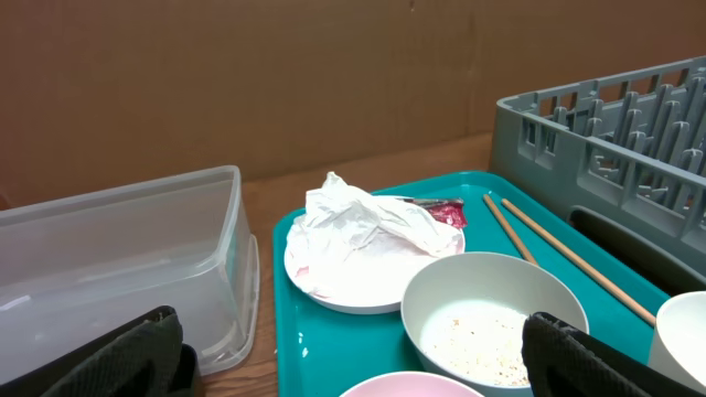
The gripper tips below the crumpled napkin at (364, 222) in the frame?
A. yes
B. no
A.

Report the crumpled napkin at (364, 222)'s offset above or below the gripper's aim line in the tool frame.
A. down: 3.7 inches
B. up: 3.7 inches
A.

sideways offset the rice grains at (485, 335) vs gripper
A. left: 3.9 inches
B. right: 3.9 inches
B.

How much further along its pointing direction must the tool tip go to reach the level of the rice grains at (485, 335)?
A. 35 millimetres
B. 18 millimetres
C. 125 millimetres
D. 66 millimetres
C.

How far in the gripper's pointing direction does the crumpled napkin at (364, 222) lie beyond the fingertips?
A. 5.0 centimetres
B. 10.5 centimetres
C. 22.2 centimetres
C.

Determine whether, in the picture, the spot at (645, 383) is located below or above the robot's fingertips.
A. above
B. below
B.

